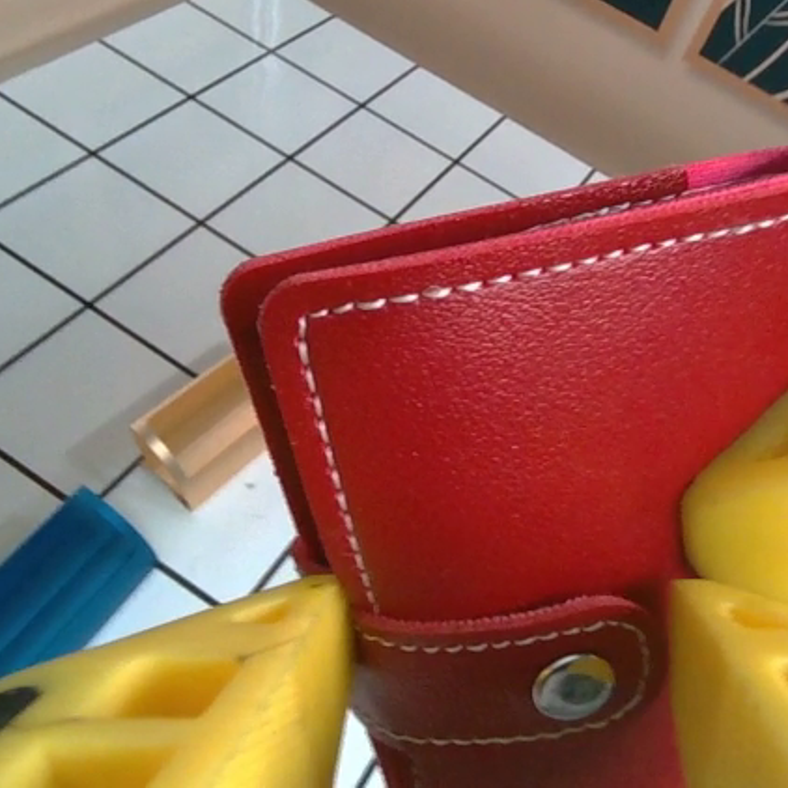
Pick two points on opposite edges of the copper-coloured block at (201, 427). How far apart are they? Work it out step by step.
Actual span: about 5.8 cm
Opposite edges: (177, 393), (234, 473)
Span in pixels = sqrt((234 - 177)^2 + (473 - 393)^2) = 98 px
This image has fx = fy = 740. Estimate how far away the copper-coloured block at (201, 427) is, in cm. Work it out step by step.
Depth = focal length * actual span / span in pixels = 740 * 5.8 / 98 = 43.8 cm
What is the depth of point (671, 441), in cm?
8.6
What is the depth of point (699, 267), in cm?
7.7
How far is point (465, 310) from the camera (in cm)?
7.0
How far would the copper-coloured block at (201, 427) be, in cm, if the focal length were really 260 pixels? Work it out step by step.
Depth = focal length * actual span / span in pixels = 260 * 5.8 / 98 = 15.4 cm
